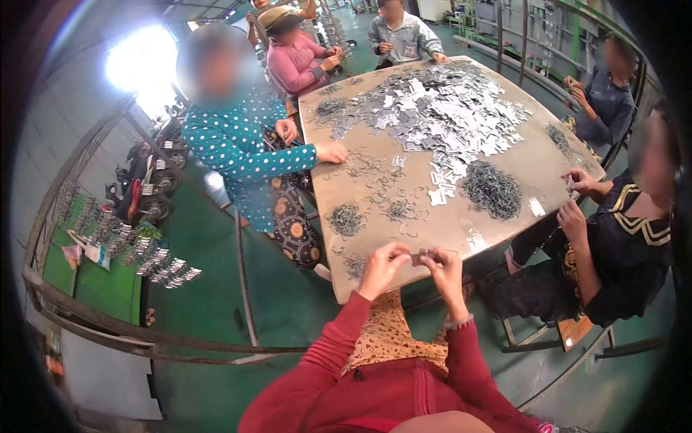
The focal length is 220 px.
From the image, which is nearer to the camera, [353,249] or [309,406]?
[309,406]

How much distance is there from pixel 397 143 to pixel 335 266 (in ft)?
1.578

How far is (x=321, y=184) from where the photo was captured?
0.752m

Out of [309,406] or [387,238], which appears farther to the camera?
[387,238]

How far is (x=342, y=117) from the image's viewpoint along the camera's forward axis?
92.2 cm

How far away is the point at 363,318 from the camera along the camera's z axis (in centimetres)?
40.4

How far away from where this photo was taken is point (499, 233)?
0.500 m

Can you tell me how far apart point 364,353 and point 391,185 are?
485 mm

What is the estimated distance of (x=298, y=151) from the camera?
68.8cm

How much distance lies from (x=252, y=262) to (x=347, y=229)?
125.3 centimetres

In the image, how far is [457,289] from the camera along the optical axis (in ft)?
1.213

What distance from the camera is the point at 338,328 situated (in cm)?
37.7

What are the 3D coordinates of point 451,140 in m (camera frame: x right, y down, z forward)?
(0.346, -0.277, 0.673)

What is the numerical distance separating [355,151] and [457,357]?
2.341 ft

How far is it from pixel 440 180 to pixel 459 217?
13.7 cm

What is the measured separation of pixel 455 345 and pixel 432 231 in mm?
305

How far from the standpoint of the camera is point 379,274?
39.7 cm

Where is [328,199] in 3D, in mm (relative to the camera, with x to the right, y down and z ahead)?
(-71, -66, 704)

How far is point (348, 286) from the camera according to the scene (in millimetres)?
549

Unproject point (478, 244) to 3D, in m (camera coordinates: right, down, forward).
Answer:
(0.331, 0.062, 0.504)
